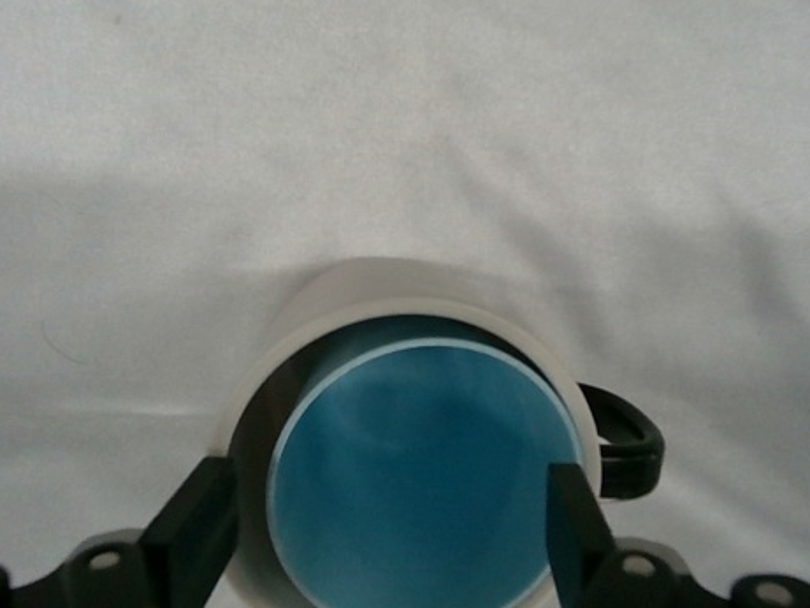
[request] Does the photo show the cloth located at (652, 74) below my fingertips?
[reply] No.
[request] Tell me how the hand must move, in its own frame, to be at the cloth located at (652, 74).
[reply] Move 87mm right, 117mm up and 87mm forward.
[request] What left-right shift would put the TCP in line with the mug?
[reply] Roughly 13mm left.
